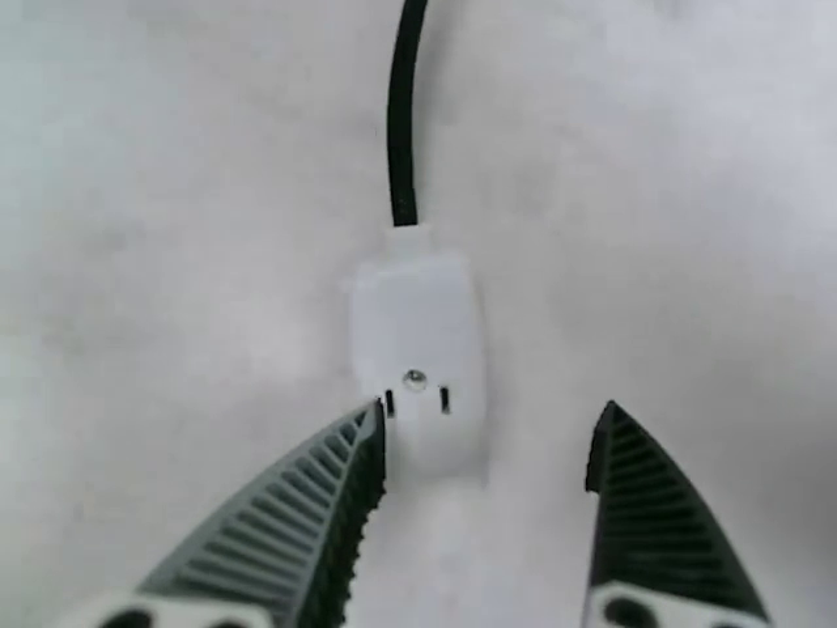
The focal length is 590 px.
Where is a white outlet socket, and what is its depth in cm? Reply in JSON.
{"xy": [416, 360], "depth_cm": 14.1}
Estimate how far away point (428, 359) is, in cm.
14.0
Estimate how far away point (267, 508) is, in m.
0.097
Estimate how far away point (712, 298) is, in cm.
13.4
